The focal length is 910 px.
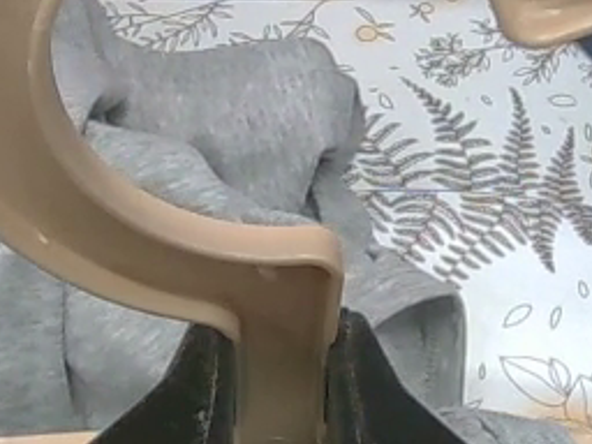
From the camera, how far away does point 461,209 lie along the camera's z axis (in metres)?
0.342

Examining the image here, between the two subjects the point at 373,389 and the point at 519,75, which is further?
the point at 519,75

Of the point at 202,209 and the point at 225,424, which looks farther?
the point at 202,209

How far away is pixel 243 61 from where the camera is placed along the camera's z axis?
0.325 metres

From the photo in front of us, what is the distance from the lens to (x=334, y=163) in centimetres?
33.2

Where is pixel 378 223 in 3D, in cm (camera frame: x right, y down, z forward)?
(3.1, 0.0, 34.1)

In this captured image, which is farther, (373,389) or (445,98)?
(445,98)

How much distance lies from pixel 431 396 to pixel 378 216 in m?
0.070

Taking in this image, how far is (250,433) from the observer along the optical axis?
0.138 m

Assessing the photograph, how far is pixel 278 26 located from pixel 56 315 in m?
0.160

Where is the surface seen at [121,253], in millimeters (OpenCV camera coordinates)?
(-22, 4, 112)

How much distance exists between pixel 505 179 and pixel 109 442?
0.277 meters

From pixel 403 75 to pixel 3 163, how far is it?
0.923ft

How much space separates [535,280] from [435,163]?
0.193 ft

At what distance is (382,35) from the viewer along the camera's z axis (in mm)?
375

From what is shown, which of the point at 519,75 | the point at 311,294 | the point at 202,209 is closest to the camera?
the point at 311,294

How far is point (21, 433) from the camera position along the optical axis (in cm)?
29.2

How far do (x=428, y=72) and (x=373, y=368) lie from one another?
26.8 cm

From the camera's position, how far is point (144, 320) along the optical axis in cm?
27.1

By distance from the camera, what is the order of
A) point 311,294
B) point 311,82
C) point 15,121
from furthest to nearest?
point 311,82
point 311,294
point 15,121

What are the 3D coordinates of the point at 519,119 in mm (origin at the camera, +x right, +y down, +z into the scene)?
(88, -40, 356)

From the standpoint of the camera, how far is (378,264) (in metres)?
0.296

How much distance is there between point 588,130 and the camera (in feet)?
1.158
